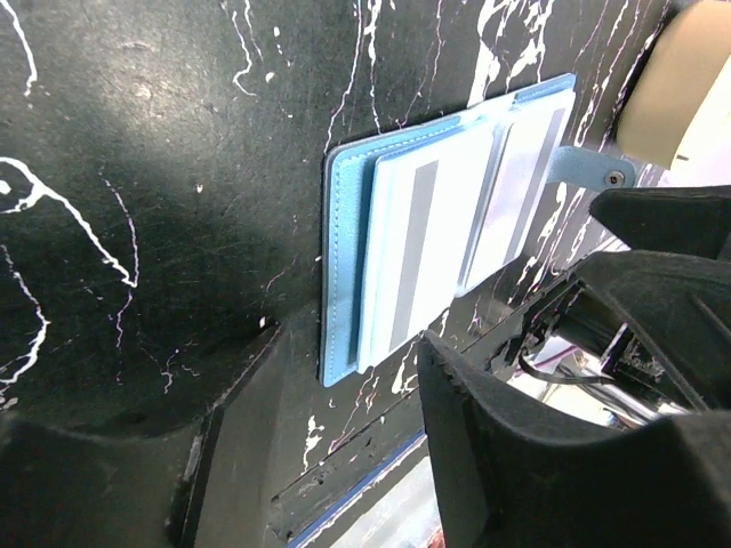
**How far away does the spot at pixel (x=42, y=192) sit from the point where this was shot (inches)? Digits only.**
3.1

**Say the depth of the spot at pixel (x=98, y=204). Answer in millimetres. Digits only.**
86

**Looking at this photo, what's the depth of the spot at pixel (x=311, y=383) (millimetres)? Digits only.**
181

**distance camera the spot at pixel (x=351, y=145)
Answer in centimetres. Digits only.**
12.7

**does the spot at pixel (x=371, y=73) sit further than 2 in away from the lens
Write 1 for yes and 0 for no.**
1

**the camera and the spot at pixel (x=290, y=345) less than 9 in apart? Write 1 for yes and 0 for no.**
1

